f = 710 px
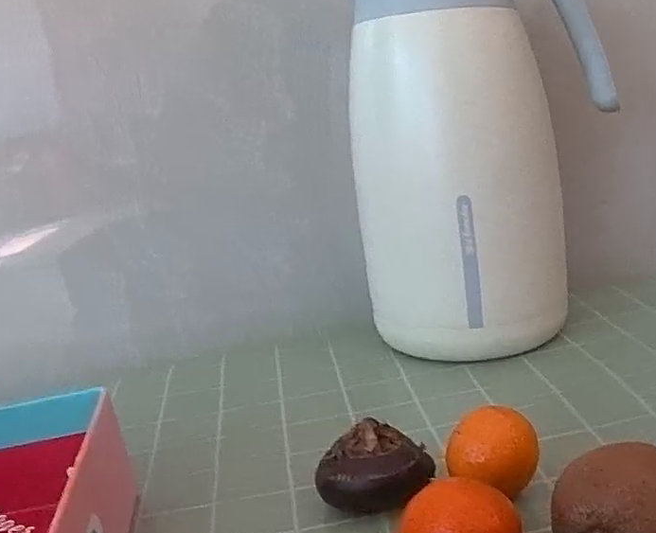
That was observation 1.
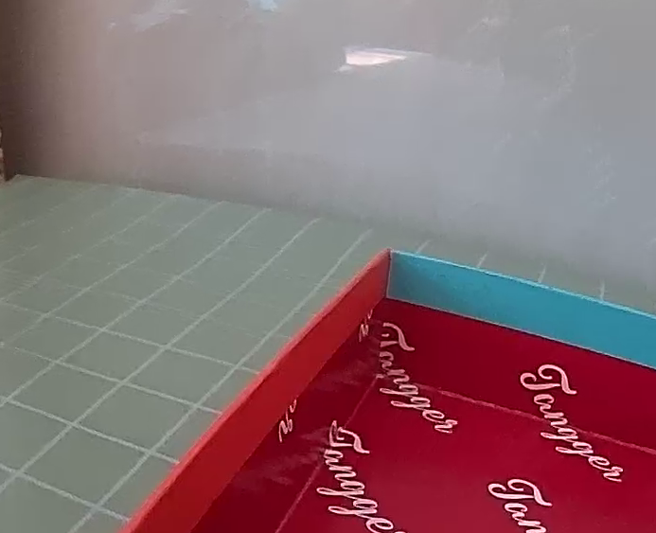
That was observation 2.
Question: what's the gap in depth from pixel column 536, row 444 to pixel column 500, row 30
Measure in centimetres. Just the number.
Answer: 17.1

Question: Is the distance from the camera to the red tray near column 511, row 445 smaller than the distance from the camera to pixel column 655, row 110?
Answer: yes

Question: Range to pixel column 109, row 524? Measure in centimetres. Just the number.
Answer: 20.5

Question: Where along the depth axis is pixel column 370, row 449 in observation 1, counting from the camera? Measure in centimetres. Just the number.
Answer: 27.9

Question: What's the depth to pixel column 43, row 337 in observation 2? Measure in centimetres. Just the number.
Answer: 31.0

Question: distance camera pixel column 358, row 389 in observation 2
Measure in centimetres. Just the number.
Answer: 27.3

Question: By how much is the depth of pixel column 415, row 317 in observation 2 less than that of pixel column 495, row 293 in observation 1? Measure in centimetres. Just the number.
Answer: 11.6

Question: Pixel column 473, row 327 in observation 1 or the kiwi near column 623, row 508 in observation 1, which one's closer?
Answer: kiwi near column 623, row 508 in observation 1

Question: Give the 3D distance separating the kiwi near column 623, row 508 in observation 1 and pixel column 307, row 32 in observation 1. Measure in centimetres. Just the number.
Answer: 39.1

